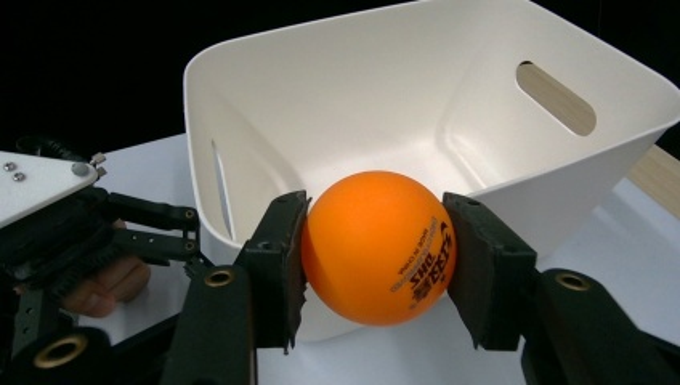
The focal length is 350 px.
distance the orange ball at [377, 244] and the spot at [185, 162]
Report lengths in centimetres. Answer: I'd say 36.0 cm.
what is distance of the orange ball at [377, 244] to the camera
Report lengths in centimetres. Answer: Depth: 6.8 cm.
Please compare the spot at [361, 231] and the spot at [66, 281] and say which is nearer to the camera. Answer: Pretty sure it's the spot at [361, 231].
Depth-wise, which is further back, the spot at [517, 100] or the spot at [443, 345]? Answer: The spot at [517, 100] is further away.
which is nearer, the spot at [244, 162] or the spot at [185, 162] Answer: The spot at [244, 162], I think.
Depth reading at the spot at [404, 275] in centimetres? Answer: Looks like 6.8 cm.
